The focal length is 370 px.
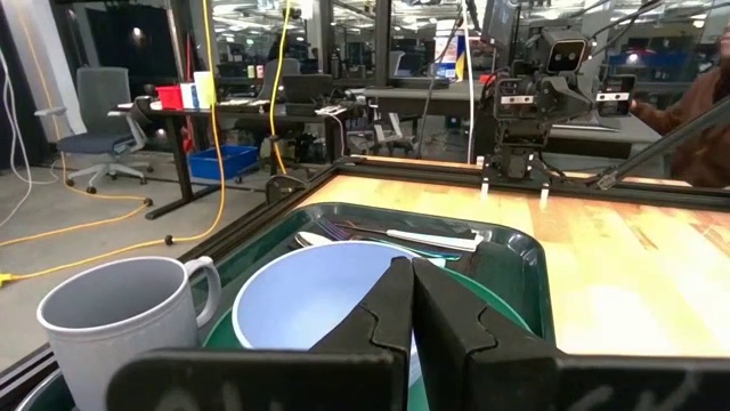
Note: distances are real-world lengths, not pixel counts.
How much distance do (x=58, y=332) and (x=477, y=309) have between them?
0.816 ft

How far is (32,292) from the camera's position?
1.65 metres

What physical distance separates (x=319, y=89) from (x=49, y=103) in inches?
115.92

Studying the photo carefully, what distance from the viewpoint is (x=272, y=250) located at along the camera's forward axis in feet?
1.60

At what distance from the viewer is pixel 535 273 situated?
42.2cm

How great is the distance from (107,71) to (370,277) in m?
3.36

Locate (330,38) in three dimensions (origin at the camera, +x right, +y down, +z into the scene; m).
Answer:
(-0.353, -1.577, 3.410)

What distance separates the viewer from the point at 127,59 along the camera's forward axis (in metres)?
3.60

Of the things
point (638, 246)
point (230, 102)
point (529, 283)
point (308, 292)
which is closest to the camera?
point (308, 292)

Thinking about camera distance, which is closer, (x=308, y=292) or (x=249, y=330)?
(x=249, y=330)

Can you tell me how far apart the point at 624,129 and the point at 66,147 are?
3315 mm

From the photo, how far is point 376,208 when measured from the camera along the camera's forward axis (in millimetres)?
587

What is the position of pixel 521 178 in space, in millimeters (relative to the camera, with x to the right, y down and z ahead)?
(295, -57, 708)

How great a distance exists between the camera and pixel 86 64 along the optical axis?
363.9 cm

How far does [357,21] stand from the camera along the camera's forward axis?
336.4 centimetres

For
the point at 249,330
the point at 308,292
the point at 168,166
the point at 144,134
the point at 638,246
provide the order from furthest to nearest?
the point at 168,166 → the point at 144,134 → the point at 638,246 → the point at 308,292 → the point at 249,330

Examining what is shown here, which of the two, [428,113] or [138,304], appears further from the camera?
[428,113]

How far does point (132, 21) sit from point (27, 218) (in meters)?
2.18

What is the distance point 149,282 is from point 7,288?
207.7 centimetres

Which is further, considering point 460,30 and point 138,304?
point 460,30

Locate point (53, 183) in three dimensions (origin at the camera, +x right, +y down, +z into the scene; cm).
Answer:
(-257.4, -20.6, 298.0)

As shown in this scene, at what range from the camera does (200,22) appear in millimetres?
3364

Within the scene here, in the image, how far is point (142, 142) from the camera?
2.77 meters
